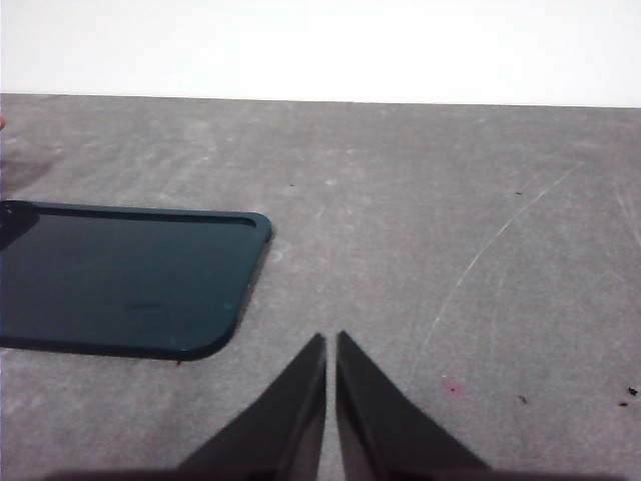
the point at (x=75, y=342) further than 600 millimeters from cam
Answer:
No
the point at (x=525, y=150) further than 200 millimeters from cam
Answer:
Yes
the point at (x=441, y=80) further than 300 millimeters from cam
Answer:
Yes
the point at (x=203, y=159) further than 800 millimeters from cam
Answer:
No
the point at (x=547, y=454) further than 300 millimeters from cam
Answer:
No
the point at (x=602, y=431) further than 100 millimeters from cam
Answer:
Yes
